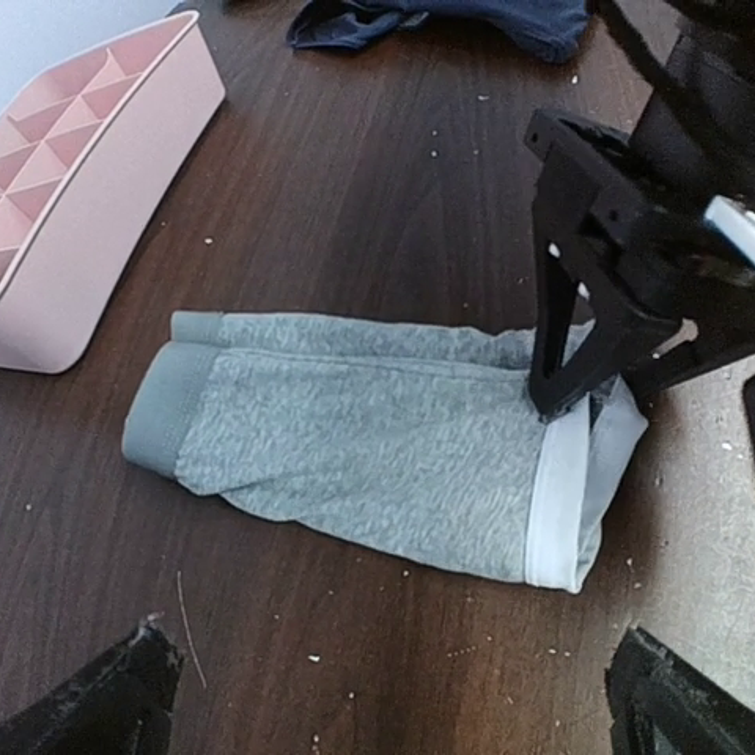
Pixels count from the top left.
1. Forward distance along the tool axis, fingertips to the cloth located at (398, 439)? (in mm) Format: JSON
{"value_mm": 120}
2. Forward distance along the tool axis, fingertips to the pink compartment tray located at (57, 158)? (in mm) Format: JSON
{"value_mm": 327}
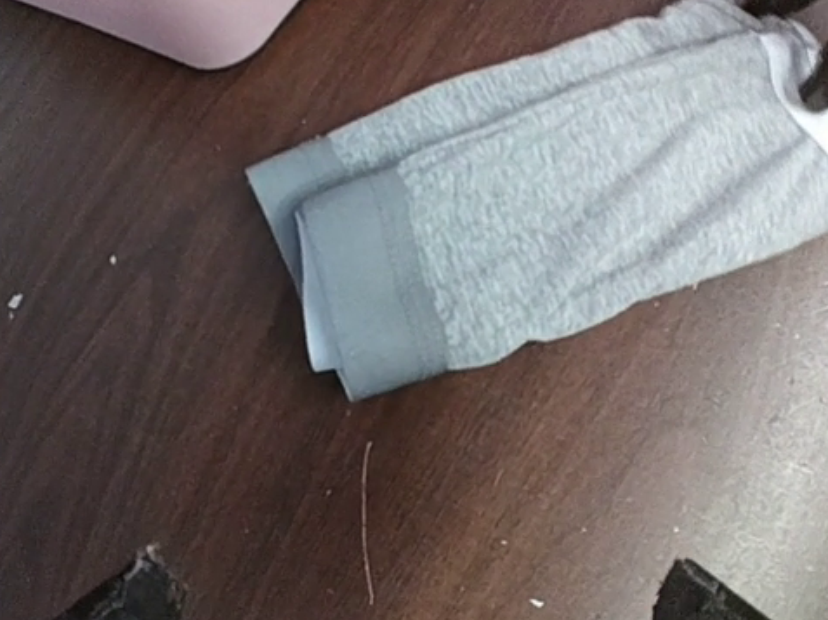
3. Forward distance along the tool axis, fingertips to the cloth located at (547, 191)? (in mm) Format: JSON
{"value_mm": 120}
